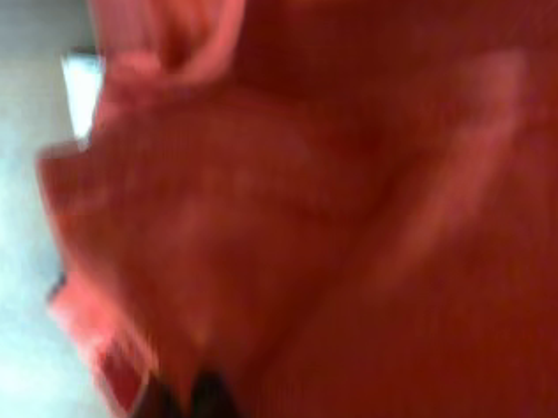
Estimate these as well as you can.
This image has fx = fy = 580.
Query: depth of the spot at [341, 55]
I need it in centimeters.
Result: Roughly 14.6 centimetres.
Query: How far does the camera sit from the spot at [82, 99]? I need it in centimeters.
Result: Roughly 15.9 centimetres.
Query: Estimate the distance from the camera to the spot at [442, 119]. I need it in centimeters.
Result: Roughly 15.1 centimetres.
